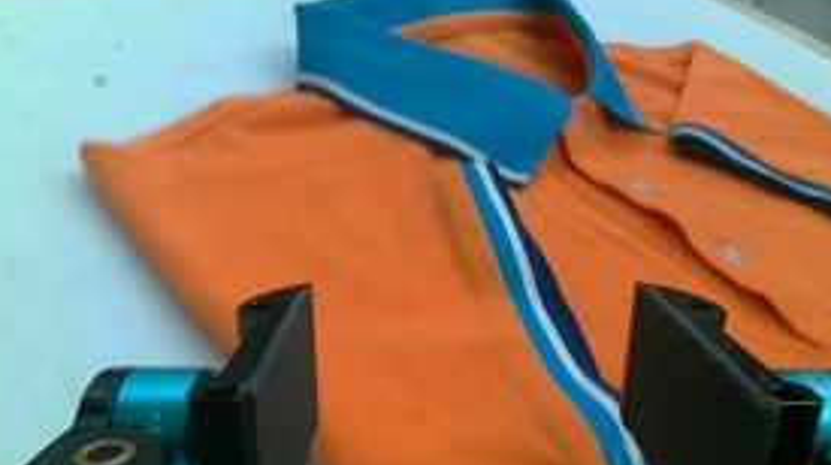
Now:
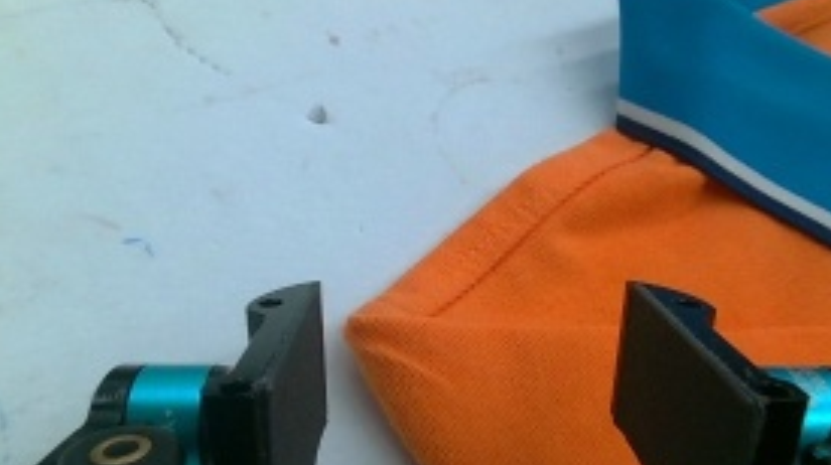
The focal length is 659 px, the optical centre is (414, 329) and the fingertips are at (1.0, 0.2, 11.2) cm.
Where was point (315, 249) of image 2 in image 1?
[80, 133]
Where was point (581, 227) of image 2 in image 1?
[250, 127]
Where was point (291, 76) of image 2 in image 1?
[85, 63]
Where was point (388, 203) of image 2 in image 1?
[133, 120]
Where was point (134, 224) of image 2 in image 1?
out of view
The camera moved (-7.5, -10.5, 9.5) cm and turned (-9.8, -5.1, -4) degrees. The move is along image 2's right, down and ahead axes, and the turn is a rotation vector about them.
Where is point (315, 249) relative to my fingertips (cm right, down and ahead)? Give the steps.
In image 1: (80, 133)
Lens distortion: small
Corrected for the turn = (80, 133) rotated by (9.8, 5.1, 4) degrees = (149, -9)
Shift in y = -9 - 249 = -258 px
Pixels from centre = -9 - 329 = -338 px
Depth = (focal length * move down - pixels from centre * move ahead) / shift = (659 * (-10.5) - (-338) * 9.5) / (-258) = (-6919.5 - (-3211)) / (-258) = -3708.5 / (-258) = 14.4 cm
Right of the camera = (x - centre x) * depth / focal length = (315 - 414) * 14.4 / 659 = -2.2 cm
Down from the camera = (y - centre y) * depth / focal length = (249 - 329) * 14.4 / 659 = -1.7 cm
From the fingertips = (right, down, depth) - fingertips = (-2.2, -1.7, 14.4) - (1.0, 0.2, 11.2) = (-3.2, -1.9, 3.2) cm
Between the fingers? no
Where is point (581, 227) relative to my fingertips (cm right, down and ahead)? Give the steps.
In image 1: (250, 127)
Lens distortion: small
Corrected for the turn = (250, 127) rotated by (9.8, 5.1, 4) degrees = (321, -9)
Shift in x = 321 - 581 = -260 px
Pixels from centre = 321 - 414 = -93 px
Depth = (focal length * move right - pixels from centre * move ahead) / shift = (659 * (-7.5) - (-93) * 9.5) / (-260) = (-4942.5 - (-883.5)) / (-260) = -4059 / (-260) = 15.6 cm
Right of the camera = (x - centre x) * depth / focal length = (581 - 414) * 15.6 / 659 = 4.0 cm
Down from the camera = (y - centre y) * depth / focal length = (227 - 329) * 15.6 / 659 = -2.4 cm
From the fingertips = (right, down, depth) - fingertips = (4.0, -2.4, 15.6) - (1.0, 0.2, 11.2) = (3.0, -2.6, 4.4) cm
Between the fingers? no
